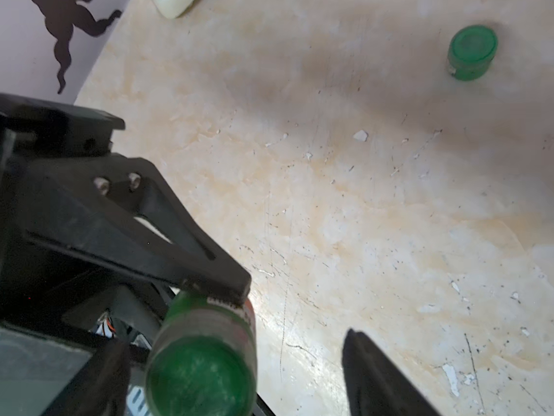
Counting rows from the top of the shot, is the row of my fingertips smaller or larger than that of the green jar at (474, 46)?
Larger
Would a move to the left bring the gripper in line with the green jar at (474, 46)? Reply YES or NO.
NO
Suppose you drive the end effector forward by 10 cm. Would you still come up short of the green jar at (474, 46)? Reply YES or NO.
YES
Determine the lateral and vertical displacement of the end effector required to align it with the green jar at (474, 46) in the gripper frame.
Right: 19.8 cm; up: 5.0 cm
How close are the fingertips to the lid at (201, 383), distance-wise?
Roughly 1.2 cm
